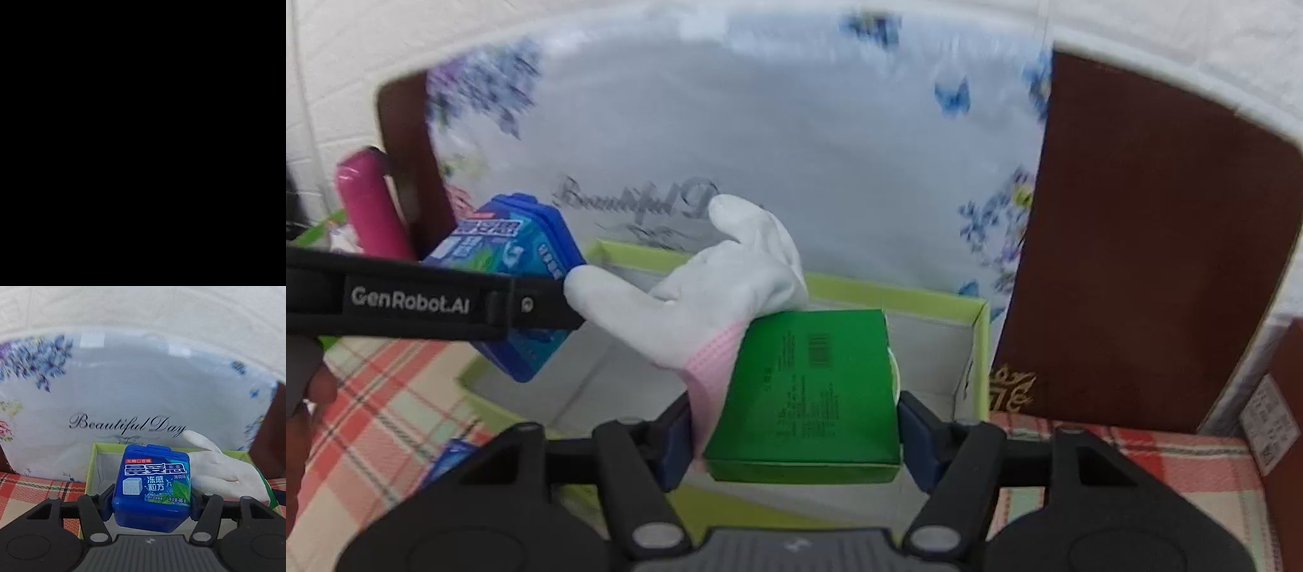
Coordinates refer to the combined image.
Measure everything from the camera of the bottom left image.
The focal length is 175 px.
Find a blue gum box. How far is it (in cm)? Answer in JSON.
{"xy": [155, 485], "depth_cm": 11.2}
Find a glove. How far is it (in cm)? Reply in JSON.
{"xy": [220, 473], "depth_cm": 14.5}
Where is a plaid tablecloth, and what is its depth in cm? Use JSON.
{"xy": [12, 496], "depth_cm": 24.1}
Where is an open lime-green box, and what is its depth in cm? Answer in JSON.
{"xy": [91, 466], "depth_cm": 23.0}
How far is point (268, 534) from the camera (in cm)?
5.3
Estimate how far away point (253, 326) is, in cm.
18.7
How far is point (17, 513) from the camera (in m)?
0.221
